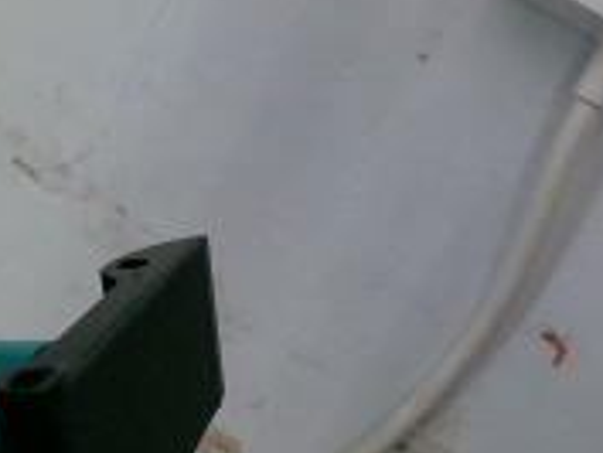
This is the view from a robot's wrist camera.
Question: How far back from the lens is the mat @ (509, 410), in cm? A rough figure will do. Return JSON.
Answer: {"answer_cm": 22}

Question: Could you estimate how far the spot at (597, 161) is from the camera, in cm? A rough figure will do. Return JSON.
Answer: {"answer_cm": 20}

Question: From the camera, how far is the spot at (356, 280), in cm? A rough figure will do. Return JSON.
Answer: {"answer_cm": 22}

